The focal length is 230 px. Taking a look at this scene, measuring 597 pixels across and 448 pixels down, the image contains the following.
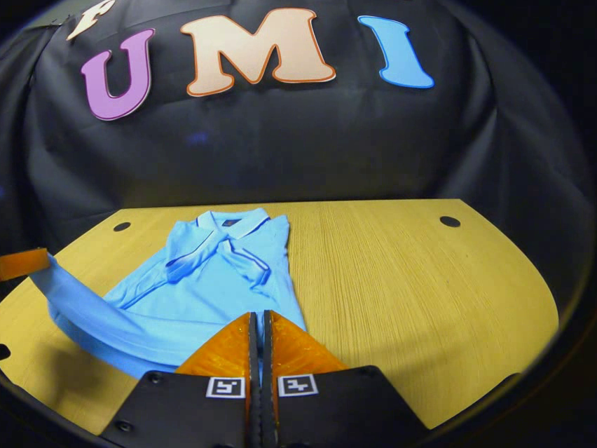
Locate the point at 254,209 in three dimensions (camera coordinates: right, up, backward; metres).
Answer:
(-0.102, 0.037, -0.511)

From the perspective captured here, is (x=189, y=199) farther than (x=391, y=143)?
Yes

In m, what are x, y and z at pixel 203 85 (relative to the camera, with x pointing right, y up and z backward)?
(-0.209, 0.379, -0.403)

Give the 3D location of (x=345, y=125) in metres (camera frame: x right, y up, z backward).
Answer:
(0.121, 0.265, -0.485)

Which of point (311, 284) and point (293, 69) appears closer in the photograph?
point (311, 284)

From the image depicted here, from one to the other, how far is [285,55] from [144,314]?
64.3 cm

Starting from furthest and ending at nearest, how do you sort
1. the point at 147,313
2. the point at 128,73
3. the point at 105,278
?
1. the point at 128,73
2. the point at 105,278
3. the point at 147,313

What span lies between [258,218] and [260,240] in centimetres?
8.9

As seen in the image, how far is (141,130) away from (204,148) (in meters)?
0.198

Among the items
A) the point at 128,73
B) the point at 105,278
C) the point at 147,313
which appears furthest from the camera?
the point at 128,73

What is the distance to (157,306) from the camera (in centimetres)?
24.7

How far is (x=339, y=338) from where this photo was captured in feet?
0.729

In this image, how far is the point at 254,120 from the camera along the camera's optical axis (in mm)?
469

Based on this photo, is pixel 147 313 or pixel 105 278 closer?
pixel 147 313

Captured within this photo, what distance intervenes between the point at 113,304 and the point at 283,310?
0.248 m

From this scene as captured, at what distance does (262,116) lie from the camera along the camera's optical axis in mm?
466

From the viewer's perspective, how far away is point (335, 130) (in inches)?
19.35

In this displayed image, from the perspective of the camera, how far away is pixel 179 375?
6.0 cm

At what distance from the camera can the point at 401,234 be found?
410mm

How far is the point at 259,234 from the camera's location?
42.9 cm

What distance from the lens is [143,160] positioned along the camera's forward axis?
49.1 centimetres

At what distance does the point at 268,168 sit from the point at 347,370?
526 millimetres

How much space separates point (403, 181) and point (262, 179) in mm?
386
